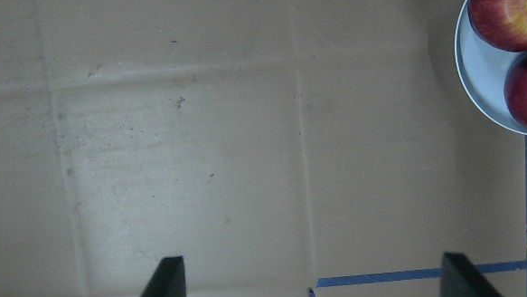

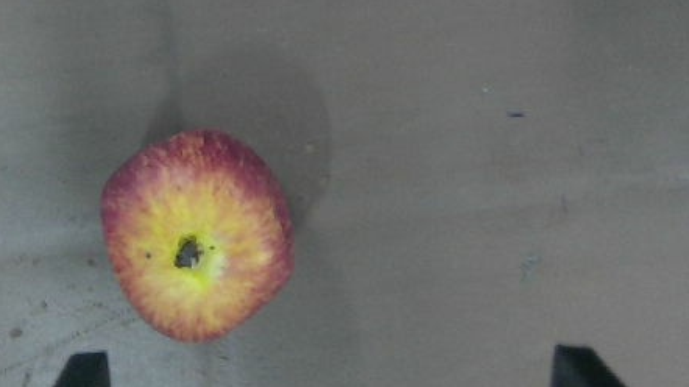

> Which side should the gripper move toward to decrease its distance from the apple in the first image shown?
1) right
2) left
1)
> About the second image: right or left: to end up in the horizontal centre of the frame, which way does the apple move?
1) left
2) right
2)
